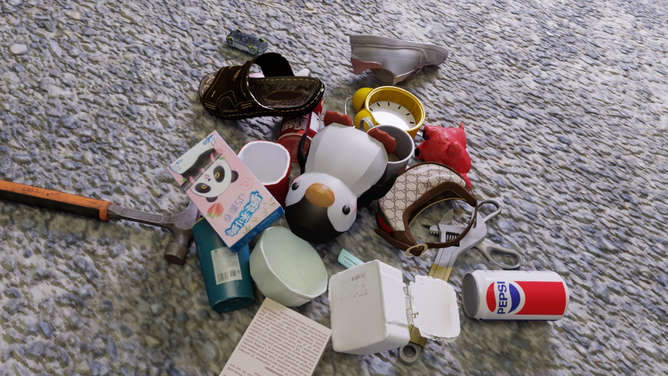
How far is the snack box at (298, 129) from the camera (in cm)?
83.0
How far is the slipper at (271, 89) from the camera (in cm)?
81.7
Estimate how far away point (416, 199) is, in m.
0.717
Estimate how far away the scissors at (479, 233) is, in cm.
77.2
